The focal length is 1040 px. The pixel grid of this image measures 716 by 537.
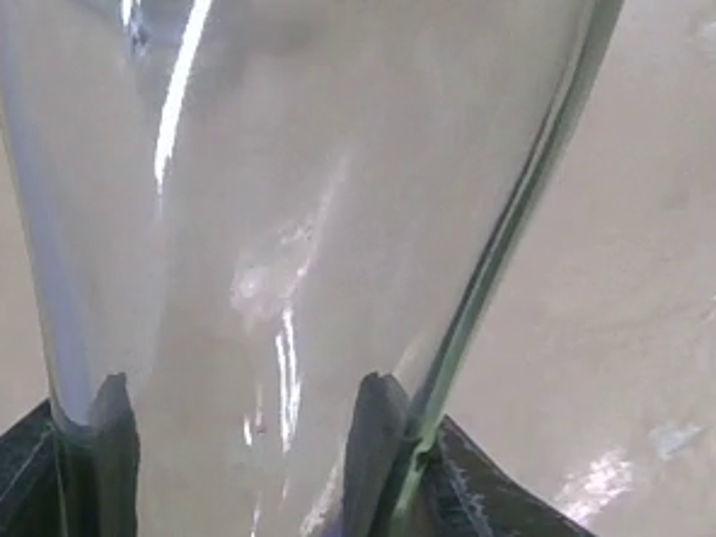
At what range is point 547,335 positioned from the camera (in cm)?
42.9

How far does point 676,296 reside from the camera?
1.371ft

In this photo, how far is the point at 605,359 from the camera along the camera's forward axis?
0.426 metres

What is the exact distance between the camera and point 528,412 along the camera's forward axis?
0.434m

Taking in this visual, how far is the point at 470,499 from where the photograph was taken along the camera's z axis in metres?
0.100

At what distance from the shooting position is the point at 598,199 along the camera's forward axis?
0.419 meters

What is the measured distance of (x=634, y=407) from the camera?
426mm

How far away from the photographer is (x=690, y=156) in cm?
41.1

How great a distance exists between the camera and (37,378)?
475 millimetres
